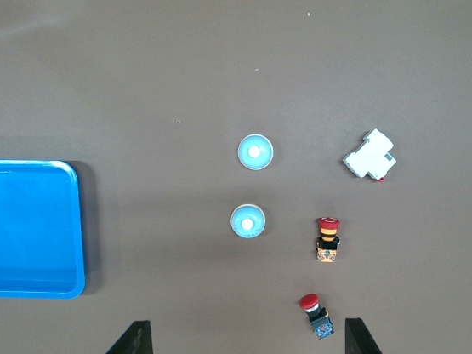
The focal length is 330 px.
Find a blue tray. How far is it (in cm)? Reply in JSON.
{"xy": [40, 264], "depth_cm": 64.8}
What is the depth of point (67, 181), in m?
0.619
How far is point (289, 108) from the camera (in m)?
0.589
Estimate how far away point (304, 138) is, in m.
0.595
